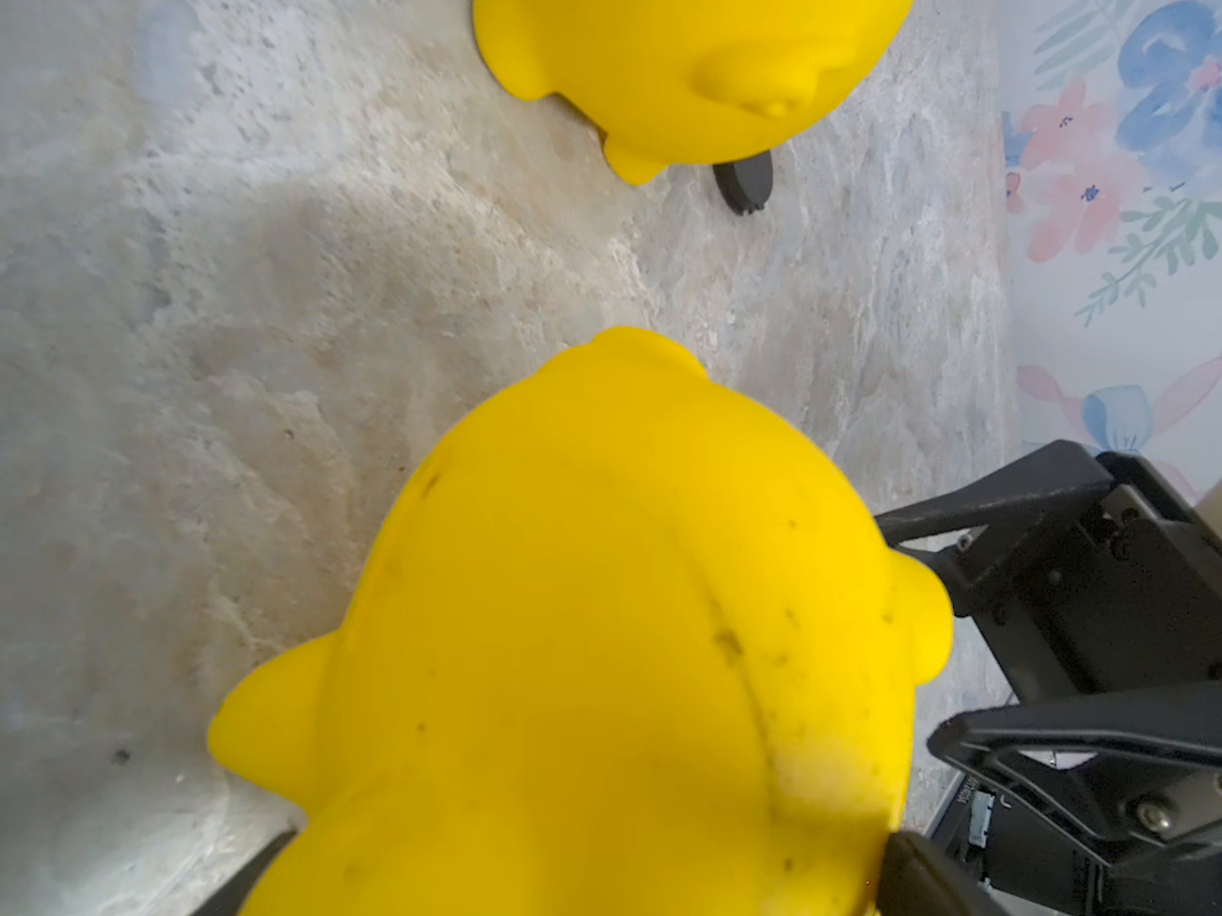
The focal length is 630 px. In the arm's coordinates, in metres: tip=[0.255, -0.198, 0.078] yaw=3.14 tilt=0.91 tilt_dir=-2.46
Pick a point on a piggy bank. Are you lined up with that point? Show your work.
Piggy bank: pixel (704, 35)
Spot straight below the gripper: (600, 856)
Gap right in the image ~ 0.037 m
Gap up in the image ~ 0.143 m
Image right, in the arm's axes = (cos(yaw), sin(yaw)) = (cos(3.14), sin(3.14)) = (-1.000, 0.002)
Image up, in the arm's axes = (-sin(yaw), cos(yaw)) = (-0.002, -1.000)
Move = gap right * image right + gap up * image up = 0.037 * (-1.000, 0.002) + 0.143 * (-0.002, -1.000) = (-0.037, -0.143) m
Goal = tip + move = (0.255, -0.198) + (-0.037, -0.143) = (0.218, -0.341) m
Distance to move = sqrt((-0.037)**2 + (-0.143)**2) = 0.148 m
Lined up (within 0.02 m)? 0.148 >= 0.02, so no
